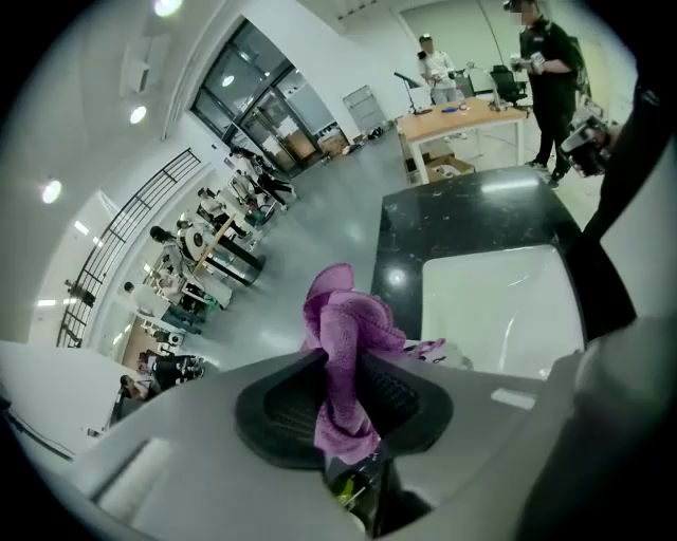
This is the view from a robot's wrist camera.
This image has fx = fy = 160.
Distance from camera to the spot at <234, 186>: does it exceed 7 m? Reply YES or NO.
NO.
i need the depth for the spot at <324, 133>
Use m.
3.33
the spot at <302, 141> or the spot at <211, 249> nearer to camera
spot at <211, 249>
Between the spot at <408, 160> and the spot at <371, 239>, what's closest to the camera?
spot at <371, 239>
